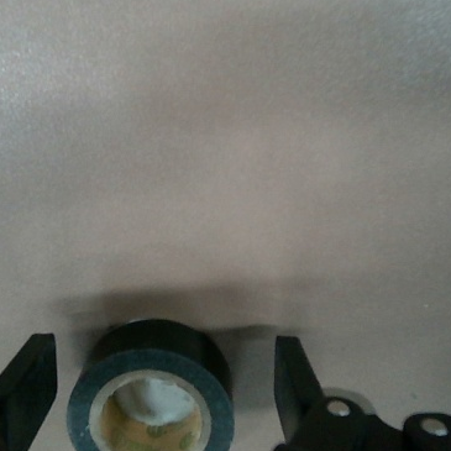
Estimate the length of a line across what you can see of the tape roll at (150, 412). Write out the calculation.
Actual size: about 4.7 cm
Opposite edges: (69, 402), (231, 402)
Apparent size = 231 - 69 = 162 px
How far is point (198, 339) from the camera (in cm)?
14.7
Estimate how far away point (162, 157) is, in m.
0.140
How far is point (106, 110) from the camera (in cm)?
13.8
